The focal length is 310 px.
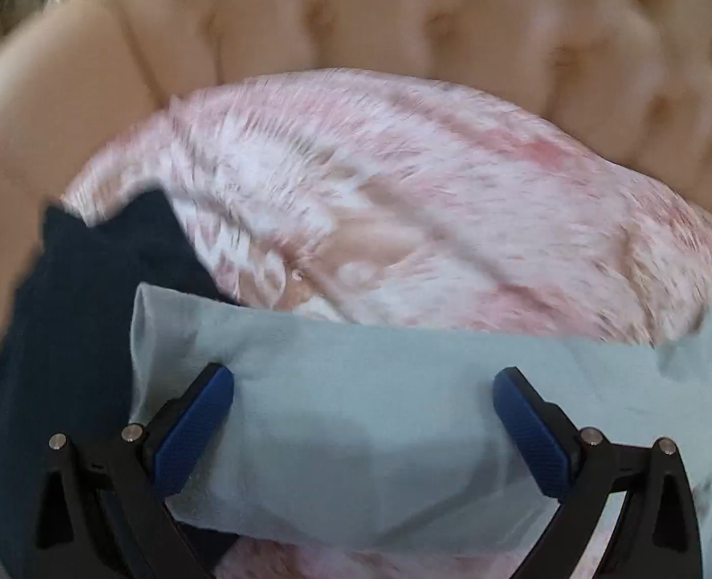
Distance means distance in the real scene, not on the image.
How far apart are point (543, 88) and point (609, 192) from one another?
0.463 feet

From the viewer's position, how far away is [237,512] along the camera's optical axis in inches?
3.42

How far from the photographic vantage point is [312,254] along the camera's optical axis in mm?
168

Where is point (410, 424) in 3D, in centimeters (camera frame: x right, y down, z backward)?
(1.9, 4.8, -10.4)

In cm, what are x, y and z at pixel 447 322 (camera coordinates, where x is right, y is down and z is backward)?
(4.5, 1.6, -14.9)

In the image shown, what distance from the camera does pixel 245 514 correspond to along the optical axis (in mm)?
87

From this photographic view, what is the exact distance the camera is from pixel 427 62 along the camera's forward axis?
27.6 cm

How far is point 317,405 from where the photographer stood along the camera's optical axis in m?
0.11

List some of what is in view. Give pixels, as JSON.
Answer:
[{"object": "dark blue garment", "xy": [79, 345]}]

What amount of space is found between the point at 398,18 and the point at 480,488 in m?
0.39

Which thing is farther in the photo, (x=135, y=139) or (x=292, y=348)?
(x=135, y=139)

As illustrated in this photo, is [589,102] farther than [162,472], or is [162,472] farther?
[589,102]

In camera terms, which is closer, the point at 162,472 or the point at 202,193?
the point at 162,472

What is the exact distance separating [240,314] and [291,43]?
0.35m

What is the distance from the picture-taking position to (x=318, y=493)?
9.2 centimetres

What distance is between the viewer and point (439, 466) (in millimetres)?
96

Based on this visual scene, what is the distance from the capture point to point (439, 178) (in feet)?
0.66

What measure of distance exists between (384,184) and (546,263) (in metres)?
0.12
